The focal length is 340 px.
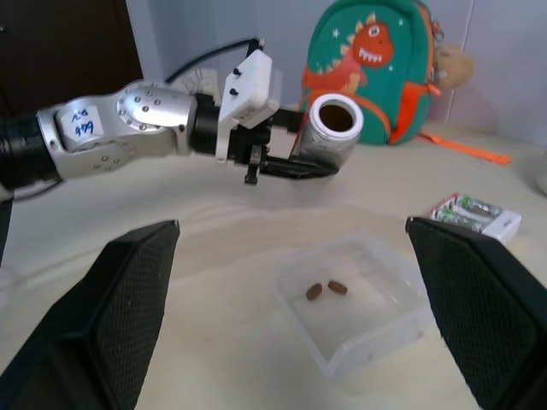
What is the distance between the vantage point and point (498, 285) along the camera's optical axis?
0.063 metres

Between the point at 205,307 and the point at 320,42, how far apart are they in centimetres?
54.5

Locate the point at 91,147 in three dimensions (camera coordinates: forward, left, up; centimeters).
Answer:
(28.0, 14.8, 4.9)

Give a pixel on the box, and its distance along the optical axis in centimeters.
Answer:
[354, 318], 27.7 centimeters

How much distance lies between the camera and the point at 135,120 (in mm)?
287

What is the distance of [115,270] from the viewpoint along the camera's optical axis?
6.6 cm

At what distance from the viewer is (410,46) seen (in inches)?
21.06

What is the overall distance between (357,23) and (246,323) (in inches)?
21.86

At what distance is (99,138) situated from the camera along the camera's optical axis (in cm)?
27.6

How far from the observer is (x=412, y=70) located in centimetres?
53.3

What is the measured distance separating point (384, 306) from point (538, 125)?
1.592ft

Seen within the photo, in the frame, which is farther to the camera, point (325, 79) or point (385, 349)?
point (325, 79)

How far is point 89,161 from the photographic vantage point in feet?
0.950

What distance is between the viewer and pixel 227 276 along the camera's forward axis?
32.8cm

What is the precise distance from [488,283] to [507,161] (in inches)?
21.84

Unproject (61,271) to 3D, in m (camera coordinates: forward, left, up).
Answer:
(0.348, 0.215, -0.069)

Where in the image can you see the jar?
(332, 130)

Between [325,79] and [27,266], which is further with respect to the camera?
[325,79]
